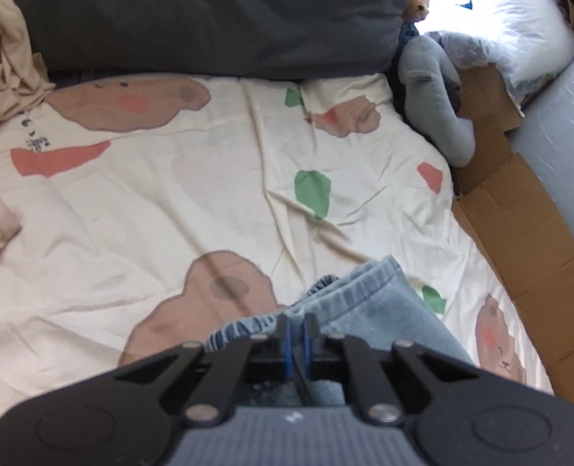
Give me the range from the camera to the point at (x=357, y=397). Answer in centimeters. 6.5 centimeters
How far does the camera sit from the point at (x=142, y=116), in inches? 11.4 inches
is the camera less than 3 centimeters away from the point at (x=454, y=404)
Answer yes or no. No
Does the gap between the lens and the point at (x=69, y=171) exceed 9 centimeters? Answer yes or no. Yes
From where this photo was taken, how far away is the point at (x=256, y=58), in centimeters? 41.2 centimeters
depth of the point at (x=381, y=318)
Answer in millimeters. 186 millimeters
